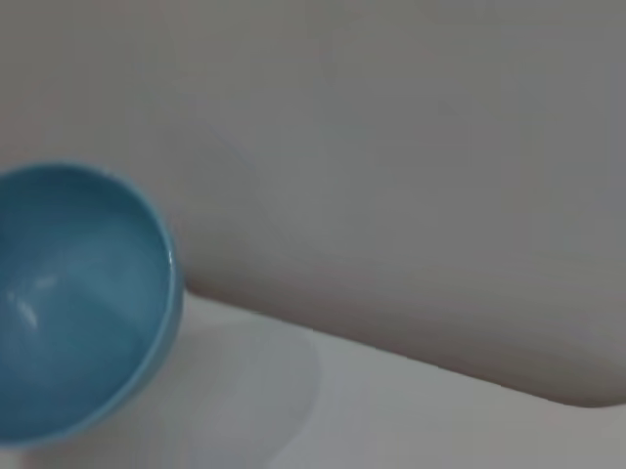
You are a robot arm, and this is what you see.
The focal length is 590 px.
As for the spot at pixel (5, 112) and the spot at pixel (236, 133), the farther away is the spot at pixel (5, 112).
The vector from the spot at pixel (128, 67) to the spot at pixel (5, 112) has a length of one hundred eighty-nine millimetres.
In this image, the depth of the spot at pixel (224, 100) is roughly three hundred ninety-seven millimetres.
The distance between the lens and the spot at pixel (391, 338) is four hundred sixty-eight millimetres.
In this photo, of the spot at pixel (434, 212) and the spot at pixel (128, 67), the one closer to the camera is the spot at pixel (434, 212).
Judging by eye, the spot at pixel (361, 309) is four hundred sixty-three millimetres from the camera.
